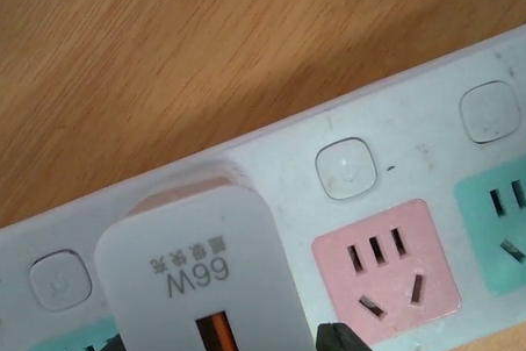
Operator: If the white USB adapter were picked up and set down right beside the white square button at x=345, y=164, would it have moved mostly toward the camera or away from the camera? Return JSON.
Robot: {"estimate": "away from the camera"}
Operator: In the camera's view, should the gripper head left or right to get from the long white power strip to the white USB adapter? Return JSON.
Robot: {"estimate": "left"}
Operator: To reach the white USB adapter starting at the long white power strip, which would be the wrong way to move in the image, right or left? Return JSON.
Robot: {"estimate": "right"}
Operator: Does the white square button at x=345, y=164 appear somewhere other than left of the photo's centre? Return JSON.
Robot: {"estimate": "yes"}
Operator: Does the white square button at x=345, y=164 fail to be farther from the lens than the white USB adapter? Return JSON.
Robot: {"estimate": "no"}
